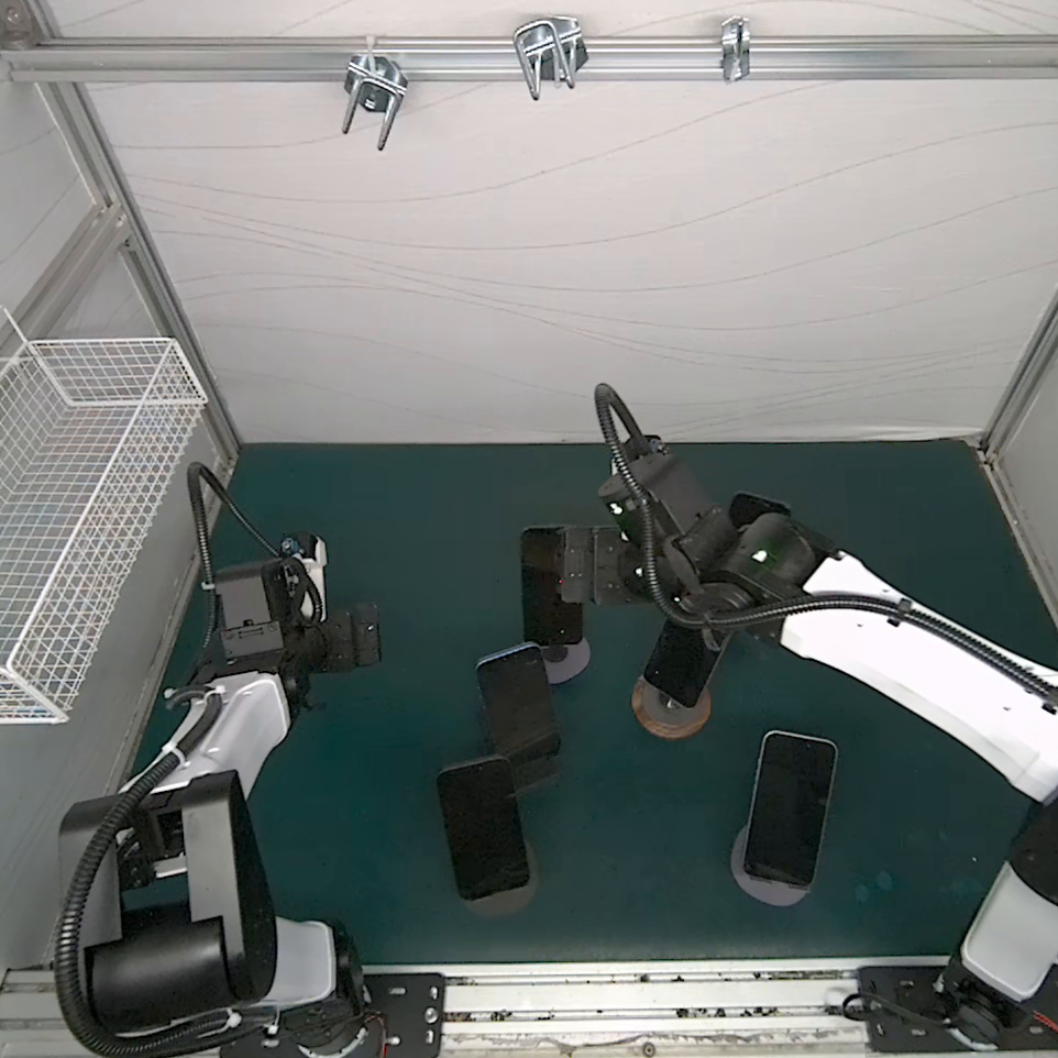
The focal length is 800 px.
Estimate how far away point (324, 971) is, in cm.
63.7
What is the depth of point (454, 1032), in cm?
74.5
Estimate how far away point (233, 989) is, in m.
0.43
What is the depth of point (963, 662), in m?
0.49
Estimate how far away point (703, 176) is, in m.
0.95
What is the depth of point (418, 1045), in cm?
73.3
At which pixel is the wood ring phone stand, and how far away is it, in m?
(662, 716), 0.950 m
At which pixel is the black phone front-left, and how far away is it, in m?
(486, 831), 0.776 m
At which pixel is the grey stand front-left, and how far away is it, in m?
(499, 905), 0.807 m
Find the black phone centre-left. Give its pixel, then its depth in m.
(516, 694), 0.822 m
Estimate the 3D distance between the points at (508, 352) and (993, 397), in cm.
74.6
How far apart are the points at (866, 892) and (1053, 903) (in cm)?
36.2
